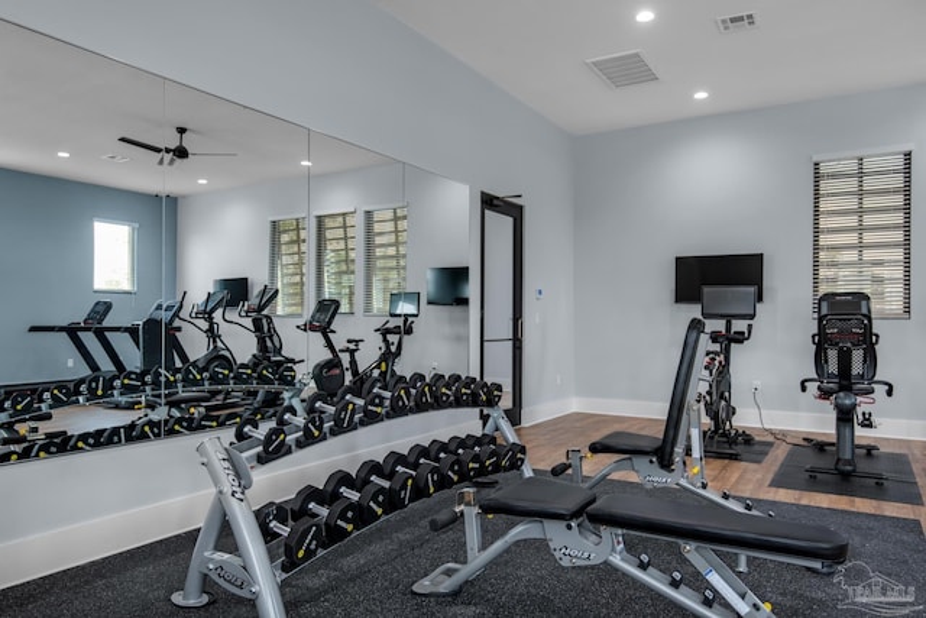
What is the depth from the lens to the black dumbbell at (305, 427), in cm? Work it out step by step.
Edge pixels: (275, 419), (326, 434)
True size across the view ≈ 22.5 cm
Size in the image = √((326 - 275)² + (434 - 419)²) = 53 px
Focal length ≈ 630 px
Distance from the camera = focal length · true size / size in the image = 630 · 22.5 / 53 = 267.5 cm
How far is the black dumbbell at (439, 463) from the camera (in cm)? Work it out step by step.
Edge pixels: (413, 445), (464, 479)
True size across the view ≈ 29.2 cm
Size in the image = √((464 - 413)² + (479 - 445)²) = 61 px
Distance from the camera = focal length · true size / size in the image = 630 · 29.2 / 61 = 301.6 cm
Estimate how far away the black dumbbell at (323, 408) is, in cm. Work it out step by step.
Edge pixels: (308, 413), (357, 413)
True size across the view ≈ 21.9 cm
Size in the image = 357 - 308 = 49 px
Distance from the camera = focal length · true size / size in the image = 630 · 21.9 / 49 = 281.6 cm
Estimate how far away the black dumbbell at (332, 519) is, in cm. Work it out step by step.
Edge pixels: (300, 490), (354, 532)
True size across the view ≈ 25.6 cm
Size in the image = √((354 - 300)² + (532 - 490)²) = 68 px
Distance from the camera = focal length · true size / size in the image = 630 · 25.6 / 68 = 237.2 cm
